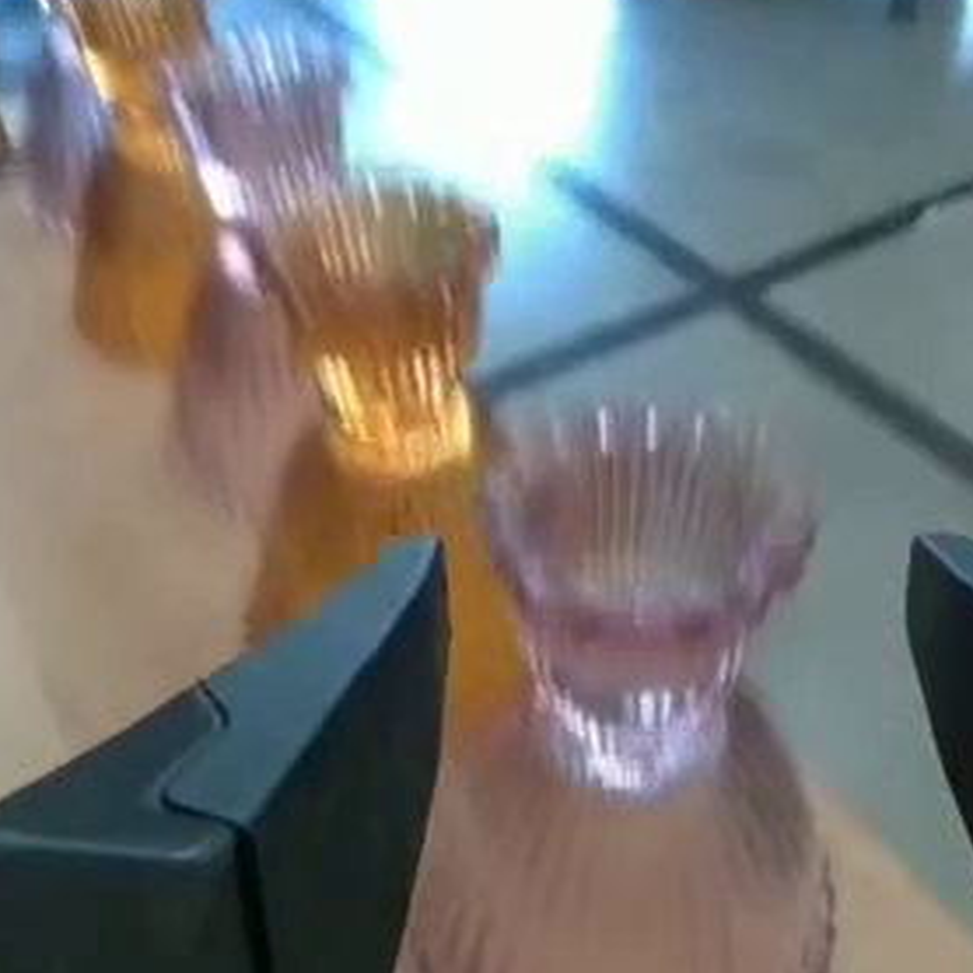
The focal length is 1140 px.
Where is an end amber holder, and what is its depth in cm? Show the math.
Pixel: (372, 246)
Edges: (374, 176), (374, 470)
Span in the image = 470 - 176 = 294 px
Actual span: about 4.9 cm
Depth = focal length * actual span / span in the image = 1140 * 4.9 / 294 = 19.0 cm
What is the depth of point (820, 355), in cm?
192.6
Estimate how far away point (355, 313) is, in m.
0.167
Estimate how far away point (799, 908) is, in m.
0.158
